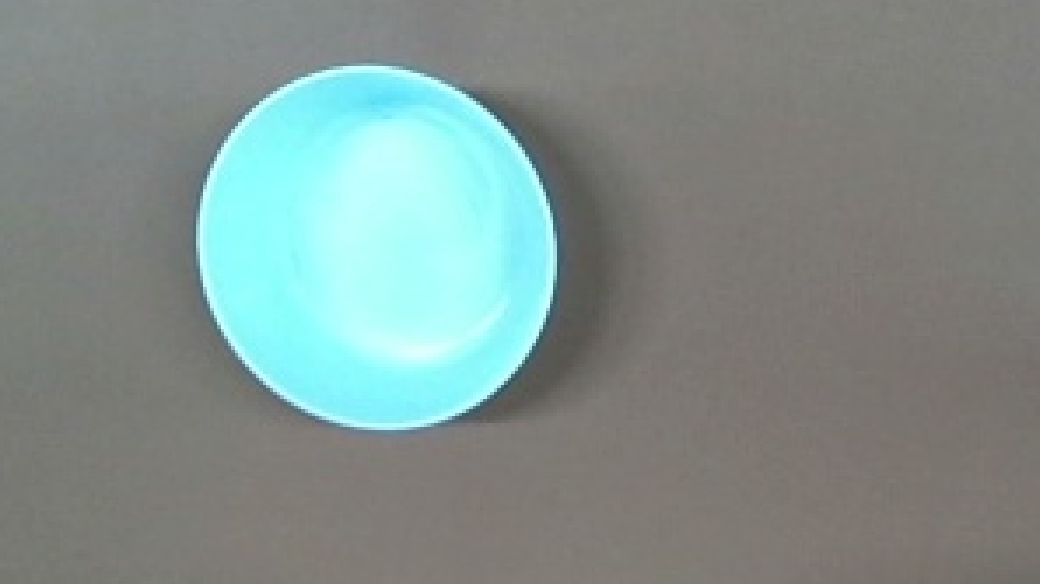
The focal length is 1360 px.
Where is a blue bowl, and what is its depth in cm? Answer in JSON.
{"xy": [372, 218], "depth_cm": 48.3}
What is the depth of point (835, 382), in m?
0.490
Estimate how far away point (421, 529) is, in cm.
52.0
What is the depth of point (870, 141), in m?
0.465
